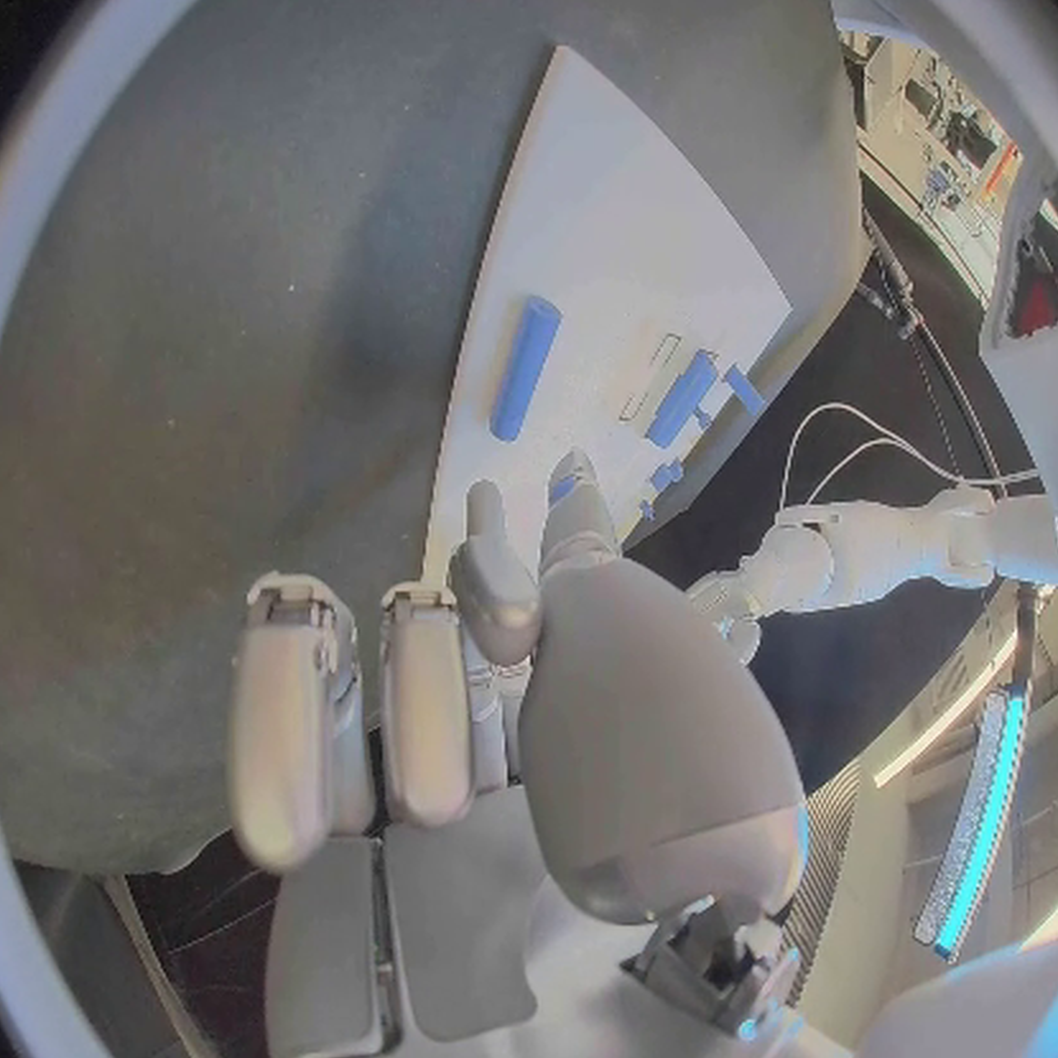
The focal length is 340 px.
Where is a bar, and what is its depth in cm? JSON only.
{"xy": [523, 365], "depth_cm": 12.0}
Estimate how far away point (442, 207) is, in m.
0.072
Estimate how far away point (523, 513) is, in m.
0.246
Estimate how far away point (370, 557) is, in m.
0.164
